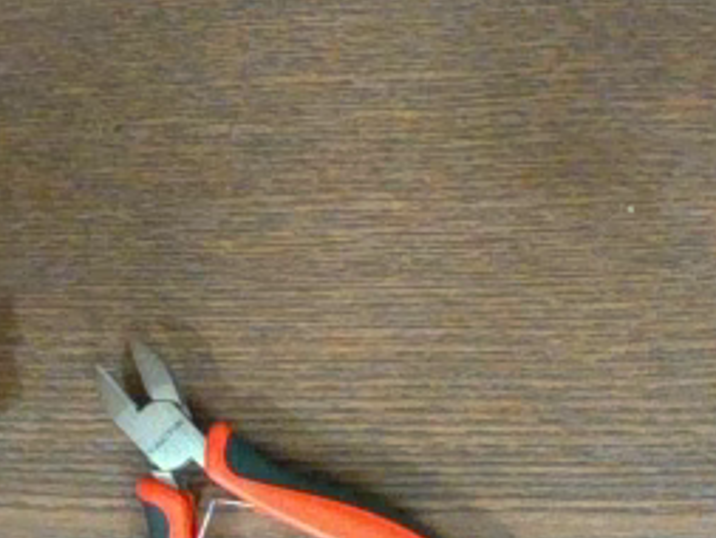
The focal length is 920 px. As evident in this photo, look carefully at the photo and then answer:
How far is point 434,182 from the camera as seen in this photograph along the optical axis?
209 millimetres

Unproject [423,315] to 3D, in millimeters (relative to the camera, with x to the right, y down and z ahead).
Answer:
(14, 10, 204)

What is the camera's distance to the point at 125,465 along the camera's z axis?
0.666 feet

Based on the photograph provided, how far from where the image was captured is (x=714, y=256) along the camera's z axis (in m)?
0.20

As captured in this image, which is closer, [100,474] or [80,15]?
[100,474]

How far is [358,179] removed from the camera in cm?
21.1

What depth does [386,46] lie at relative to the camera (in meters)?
0.22

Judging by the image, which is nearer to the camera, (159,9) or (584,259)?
(584,259)

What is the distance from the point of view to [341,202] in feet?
0.69

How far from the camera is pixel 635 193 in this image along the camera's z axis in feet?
0.67

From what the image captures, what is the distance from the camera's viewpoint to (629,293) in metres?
0.20

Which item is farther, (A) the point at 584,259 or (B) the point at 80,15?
(B) the point at 80,15

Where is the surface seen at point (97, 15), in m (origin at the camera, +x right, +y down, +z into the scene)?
(-0.065, -0.063, 0.226)

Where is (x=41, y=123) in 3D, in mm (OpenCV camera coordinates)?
(-78, -36, 222)

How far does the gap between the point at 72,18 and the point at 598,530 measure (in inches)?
6.73

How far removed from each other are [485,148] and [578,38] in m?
0.03

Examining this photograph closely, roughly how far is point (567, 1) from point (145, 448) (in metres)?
0.14

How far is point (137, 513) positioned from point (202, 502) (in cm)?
1.7

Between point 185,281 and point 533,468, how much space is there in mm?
87

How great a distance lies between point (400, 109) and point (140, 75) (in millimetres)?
63

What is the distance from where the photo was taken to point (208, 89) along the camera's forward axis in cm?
21.9
